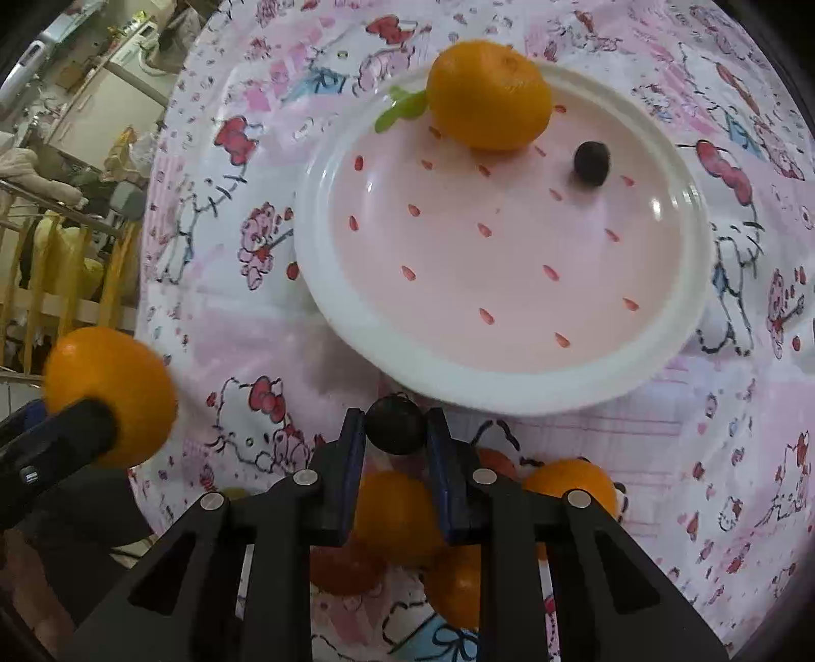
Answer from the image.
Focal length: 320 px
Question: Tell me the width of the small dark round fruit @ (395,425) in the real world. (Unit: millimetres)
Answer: Around 26 mm across.

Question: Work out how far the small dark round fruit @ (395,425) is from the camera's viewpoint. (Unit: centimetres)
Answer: About 11.6 cm from the camera.

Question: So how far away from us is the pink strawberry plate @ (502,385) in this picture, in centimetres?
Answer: Its depth is about 10.0 cm.

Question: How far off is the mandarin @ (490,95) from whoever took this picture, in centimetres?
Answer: It's roughly 10.3 cm from the lens.

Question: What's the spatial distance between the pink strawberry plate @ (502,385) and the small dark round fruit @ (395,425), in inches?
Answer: It comes to 1.7 in.

